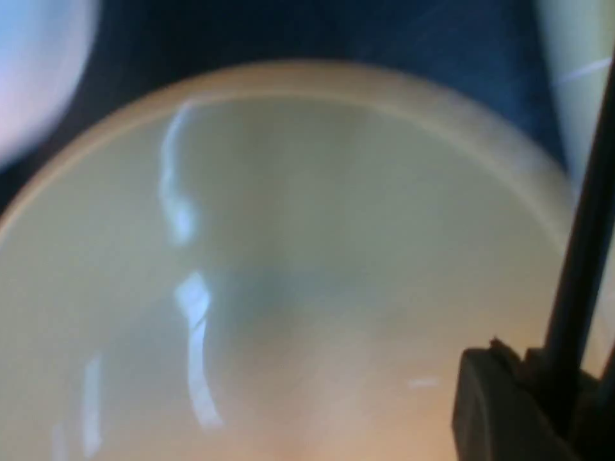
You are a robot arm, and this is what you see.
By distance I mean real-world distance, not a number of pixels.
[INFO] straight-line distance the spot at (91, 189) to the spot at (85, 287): 0.05 metres
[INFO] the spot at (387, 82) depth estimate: 0.23 metres
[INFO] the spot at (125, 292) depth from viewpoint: 0.23 metres
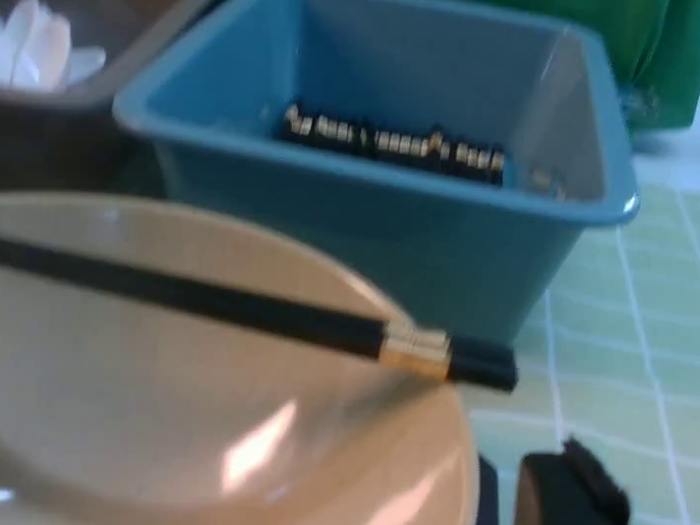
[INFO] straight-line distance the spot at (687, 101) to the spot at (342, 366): 0.44 metres
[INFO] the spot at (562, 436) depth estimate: 0.36 metres
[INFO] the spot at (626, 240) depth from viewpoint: 0.52 metres
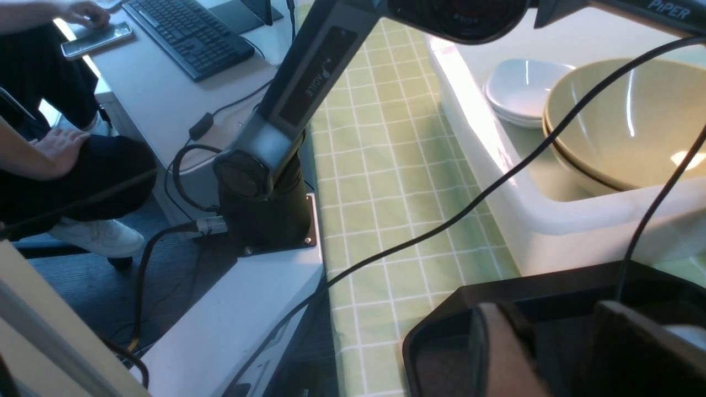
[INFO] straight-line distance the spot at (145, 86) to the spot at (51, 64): 0.38 metres
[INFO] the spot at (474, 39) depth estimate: 0.31 metres
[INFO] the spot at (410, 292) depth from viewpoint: 0.52 metres
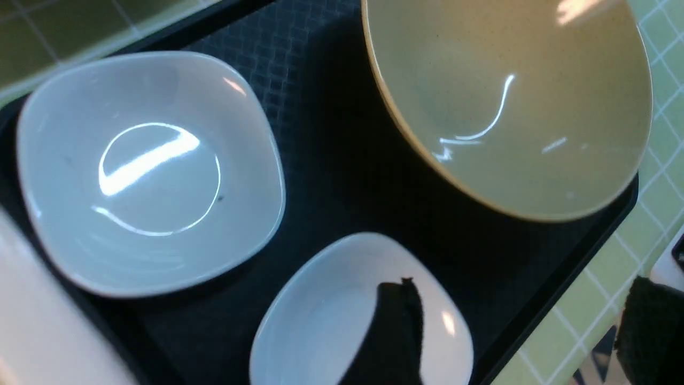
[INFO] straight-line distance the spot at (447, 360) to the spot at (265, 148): 0.17 metres
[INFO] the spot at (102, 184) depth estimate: 0.26 metres
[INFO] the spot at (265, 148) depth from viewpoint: 0.29 metres
